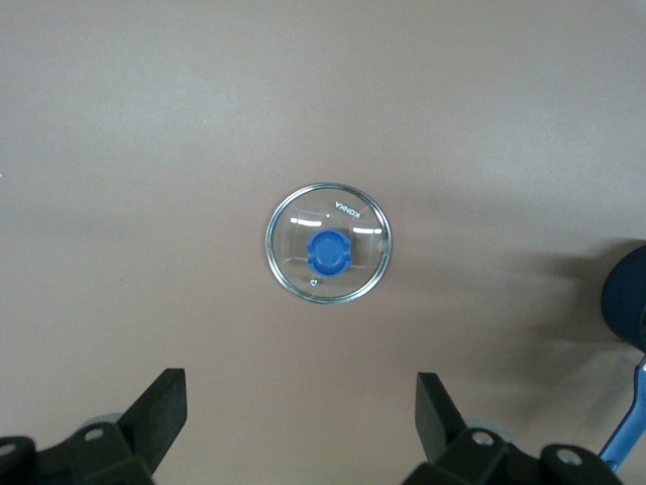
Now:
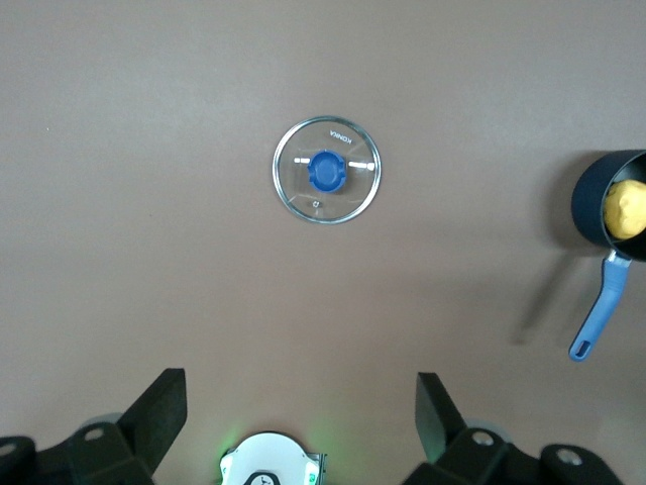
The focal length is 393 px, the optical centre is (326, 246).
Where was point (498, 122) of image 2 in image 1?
[528, 201]
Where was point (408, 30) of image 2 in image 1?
[433, 91]
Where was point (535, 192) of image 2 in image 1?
[563, 279]
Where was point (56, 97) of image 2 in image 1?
[12, 142]
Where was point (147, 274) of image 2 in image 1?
[116, 345]
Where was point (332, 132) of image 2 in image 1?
[338, 204]
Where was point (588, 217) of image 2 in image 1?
[624, 317]
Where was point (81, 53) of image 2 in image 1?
[44, 92]
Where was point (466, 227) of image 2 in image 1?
[483, 313]
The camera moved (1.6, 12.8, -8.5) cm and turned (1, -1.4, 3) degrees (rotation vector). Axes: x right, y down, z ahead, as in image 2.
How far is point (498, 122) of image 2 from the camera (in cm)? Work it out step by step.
In image 1: (528, 201)
Lens distortion: small
Corrected for the turn = (528, 201) rotated by (-1, 1.4, -3) degrees = (537, 197)
Shift in y = 197 − 122 = 75 px
Pixels from centre = 197 − 246 = -49 px
Depth = (focal length × move down − pixels from centre × move ahead) ÷ shift = (393 × 12.8 − (-49) × (-8.5)) ÷ 75 = (5030.4 − 416.5) ÷ 75 = 4613.9 ÷ 75 = 61.5 cm
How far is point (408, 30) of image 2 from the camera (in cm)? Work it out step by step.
In image 1: (433, 91)
Lens distortion: small
Corrected for the turn = (433, 91) rotated by (-1, 1.4, -3) degrees = (435, 92)
Shift in y = 92 − 30 = 62 px
Pixels from centre = 92 − 246 = -154 px
Depth = (focal length × move down − pixels from centre × move ahead) ÷ shift = (393 × 12.8 − (-154) × (-8.5)) ÷ 62 = (5030.4 − 1309) ÷ 62 = 3721.4 ÷ 62 = 60.0 cm
